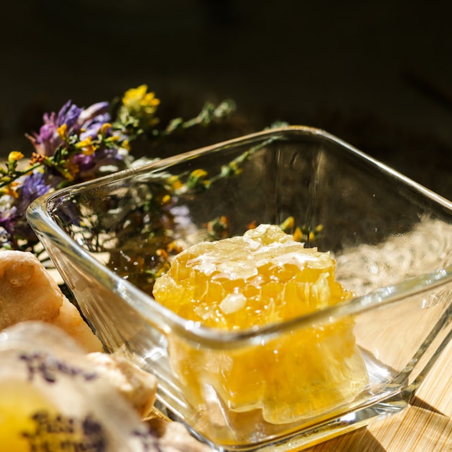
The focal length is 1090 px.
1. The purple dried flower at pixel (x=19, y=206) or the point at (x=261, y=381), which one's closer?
point at (x=261, y=381)
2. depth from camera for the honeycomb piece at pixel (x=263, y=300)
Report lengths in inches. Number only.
10.1
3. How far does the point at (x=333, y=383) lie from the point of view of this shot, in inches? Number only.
10.3
